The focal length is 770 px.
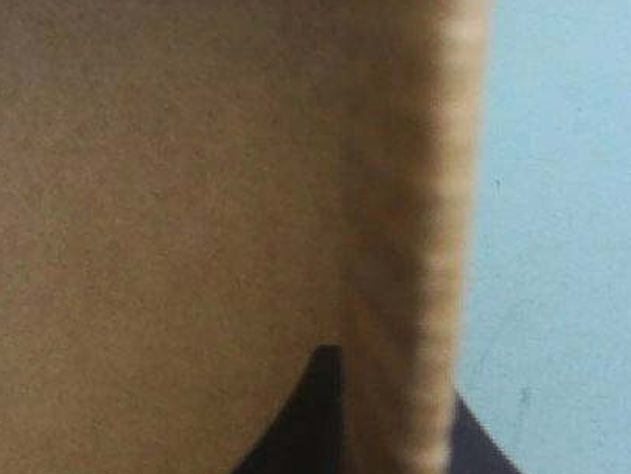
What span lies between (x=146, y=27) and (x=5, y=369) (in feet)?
0.26

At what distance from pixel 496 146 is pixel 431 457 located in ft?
1.50

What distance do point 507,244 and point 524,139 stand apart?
0.09 metres

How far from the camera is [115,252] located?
162 mm

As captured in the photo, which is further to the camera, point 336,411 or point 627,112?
point 627,112

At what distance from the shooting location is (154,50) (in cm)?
15.1

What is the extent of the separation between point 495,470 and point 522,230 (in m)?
0.42

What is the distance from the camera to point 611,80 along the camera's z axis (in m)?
0.55

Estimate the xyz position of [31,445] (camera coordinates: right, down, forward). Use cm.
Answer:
(-6.1, 4.5, 17.5)

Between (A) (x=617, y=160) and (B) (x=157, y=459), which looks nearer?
(B) (x=157, y=459)

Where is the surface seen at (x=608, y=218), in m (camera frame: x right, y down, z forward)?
(0.191, -0.012, 0.492)

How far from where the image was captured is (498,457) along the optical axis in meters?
0.09

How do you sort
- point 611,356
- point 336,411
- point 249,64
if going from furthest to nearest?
point 611,356, point 249,64, point 336,411

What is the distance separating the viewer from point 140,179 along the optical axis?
158mm

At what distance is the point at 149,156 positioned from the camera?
15.6 centimetres

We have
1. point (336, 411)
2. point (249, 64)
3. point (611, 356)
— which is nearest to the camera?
point (336, 411)

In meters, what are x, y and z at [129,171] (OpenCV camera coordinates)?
(-0.037, -0.013, 0.158)

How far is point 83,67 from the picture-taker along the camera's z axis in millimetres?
153

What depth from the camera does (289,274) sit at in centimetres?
15.8

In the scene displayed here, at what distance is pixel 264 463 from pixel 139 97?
9.1 centimetres

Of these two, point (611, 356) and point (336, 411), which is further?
point (611, 356)

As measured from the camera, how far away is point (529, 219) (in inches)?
19.46

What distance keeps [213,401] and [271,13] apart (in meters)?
0.08
